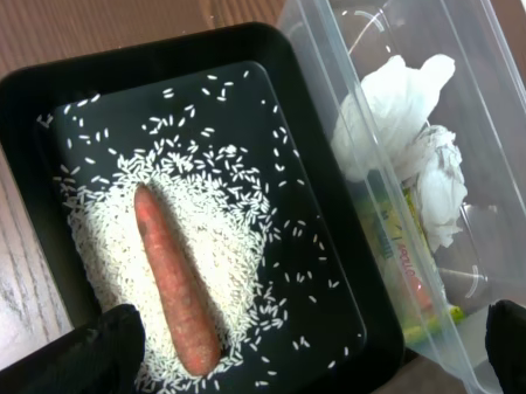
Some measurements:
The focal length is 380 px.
Prompt: Is the black tray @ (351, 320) still farther away than 0.1 m along the line the tool tip is pointing? Return JSON.
Response: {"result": true}

Prompt: Side of the black tray with respect to the end effector: left or right? Return JSON.
Response: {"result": "right"}

